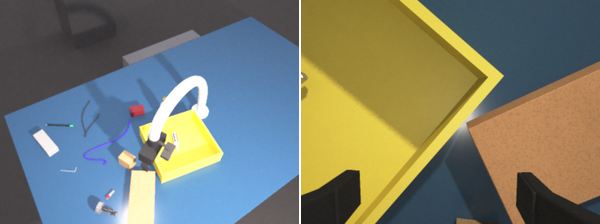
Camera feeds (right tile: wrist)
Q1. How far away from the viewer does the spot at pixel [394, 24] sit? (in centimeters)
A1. 20.7 cm

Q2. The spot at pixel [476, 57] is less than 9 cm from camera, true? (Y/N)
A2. N

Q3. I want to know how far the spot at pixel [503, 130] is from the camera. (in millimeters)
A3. 188 mm

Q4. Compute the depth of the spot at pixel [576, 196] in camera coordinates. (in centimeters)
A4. 19.4 cm

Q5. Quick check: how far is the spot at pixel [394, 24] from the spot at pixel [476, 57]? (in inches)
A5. 4.1 in

